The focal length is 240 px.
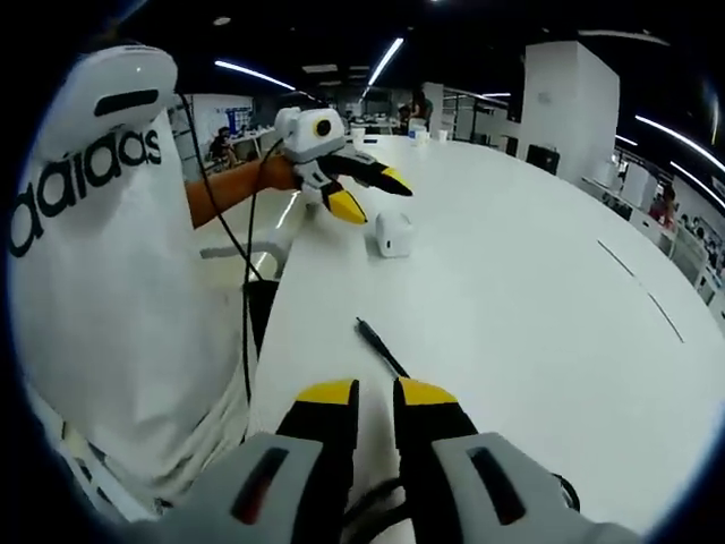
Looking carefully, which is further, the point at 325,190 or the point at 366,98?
the point at 366,98

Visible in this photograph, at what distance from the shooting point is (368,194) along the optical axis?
0.42m

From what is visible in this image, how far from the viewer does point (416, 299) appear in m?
0.21

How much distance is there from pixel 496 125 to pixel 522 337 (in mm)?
6402

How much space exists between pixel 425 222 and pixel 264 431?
0.31 metres

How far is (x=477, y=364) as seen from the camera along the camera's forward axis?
153 millimetres

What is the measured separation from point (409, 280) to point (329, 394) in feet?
0.50

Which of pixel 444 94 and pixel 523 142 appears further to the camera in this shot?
pixel 444 94

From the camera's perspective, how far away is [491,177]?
0.64 meters

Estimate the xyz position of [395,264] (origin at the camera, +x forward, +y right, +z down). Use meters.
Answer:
(0.248, 0.021, -0.013)

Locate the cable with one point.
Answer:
(380, 347)

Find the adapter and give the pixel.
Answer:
(392, 232)

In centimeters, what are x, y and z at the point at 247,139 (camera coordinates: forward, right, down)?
(412.6, -284.7, -305.9)

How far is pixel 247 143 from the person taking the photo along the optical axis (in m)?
4.17

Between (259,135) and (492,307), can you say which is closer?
(492,307)

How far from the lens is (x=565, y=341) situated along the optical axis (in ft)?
0.53

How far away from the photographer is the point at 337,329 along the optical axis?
179 millimetres

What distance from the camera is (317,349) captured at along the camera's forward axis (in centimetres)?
16.2

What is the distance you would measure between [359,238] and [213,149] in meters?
5.82
